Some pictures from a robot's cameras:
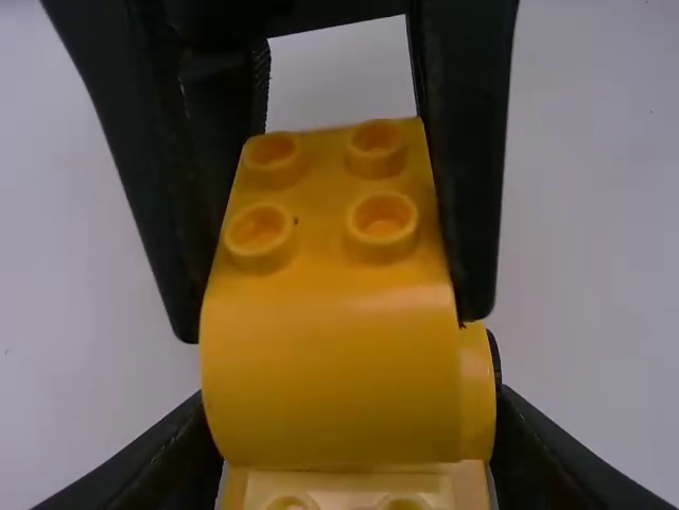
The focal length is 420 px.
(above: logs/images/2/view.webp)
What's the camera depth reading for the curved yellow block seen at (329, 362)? approx. 5 cm
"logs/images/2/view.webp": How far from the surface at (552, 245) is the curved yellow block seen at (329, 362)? approx. 11 cm
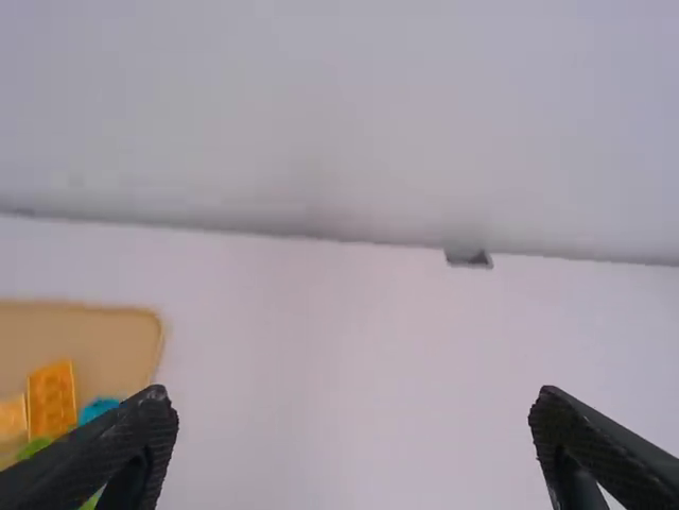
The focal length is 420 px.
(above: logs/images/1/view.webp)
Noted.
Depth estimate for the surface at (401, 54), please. approx. 40 cm
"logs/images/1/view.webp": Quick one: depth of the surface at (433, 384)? approx. 43 cm
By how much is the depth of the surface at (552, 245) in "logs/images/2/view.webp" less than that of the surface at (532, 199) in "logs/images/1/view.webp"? 41 cm
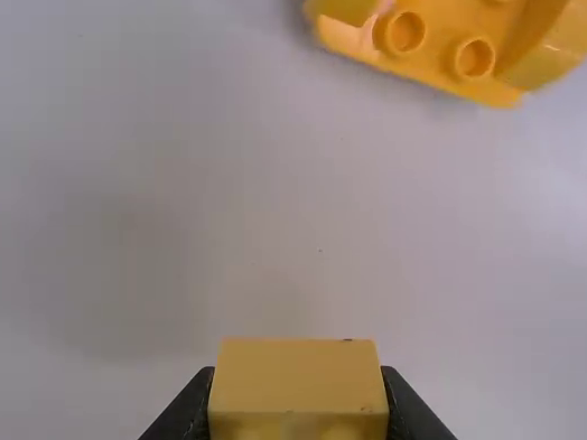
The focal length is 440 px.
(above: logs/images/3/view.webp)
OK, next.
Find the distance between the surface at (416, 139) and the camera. approx. 12 cm
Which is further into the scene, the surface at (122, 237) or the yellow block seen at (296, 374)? the surface at (122, 237)
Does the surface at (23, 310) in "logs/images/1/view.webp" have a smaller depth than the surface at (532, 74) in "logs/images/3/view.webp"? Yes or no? no
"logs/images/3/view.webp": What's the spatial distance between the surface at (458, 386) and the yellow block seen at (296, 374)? approx. 11 cm
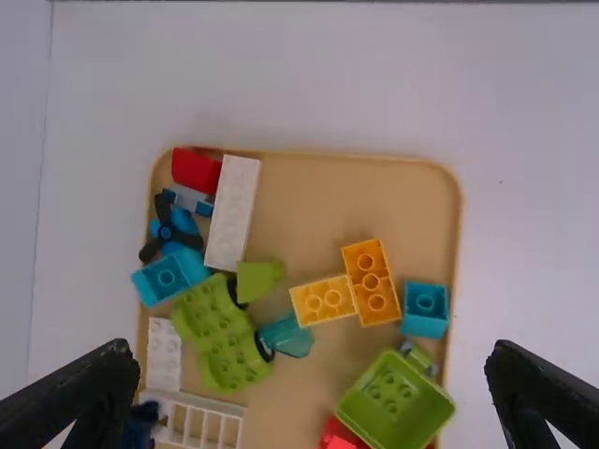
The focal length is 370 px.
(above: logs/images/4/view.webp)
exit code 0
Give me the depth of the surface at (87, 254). approx. 35 cm
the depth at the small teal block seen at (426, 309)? approx. 28 cm
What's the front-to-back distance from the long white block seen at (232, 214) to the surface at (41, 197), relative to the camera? approx. 5 cm
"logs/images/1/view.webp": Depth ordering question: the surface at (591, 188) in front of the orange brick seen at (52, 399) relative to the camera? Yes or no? no
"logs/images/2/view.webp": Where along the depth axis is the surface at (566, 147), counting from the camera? approx. 17 cm
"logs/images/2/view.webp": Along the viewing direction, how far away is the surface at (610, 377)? approx. 11 cm
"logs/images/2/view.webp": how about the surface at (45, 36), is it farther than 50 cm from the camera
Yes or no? no
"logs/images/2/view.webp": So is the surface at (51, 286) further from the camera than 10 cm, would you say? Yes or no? yes
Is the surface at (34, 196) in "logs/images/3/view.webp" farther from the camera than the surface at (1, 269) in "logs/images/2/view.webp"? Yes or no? no
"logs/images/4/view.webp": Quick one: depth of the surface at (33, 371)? approx. 36 cm
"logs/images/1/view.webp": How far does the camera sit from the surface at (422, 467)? approx. 37 cm
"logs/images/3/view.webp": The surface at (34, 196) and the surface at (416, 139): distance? approx. 10 cm
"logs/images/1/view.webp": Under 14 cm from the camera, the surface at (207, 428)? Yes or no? no
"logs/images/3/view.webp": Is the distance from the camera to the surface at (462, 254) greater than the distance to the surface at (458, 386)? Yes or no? no
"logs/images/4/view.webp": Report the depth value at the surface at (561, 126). approx. 29 cm
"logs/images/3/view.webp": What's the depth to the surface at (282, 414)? approx. 8 cm
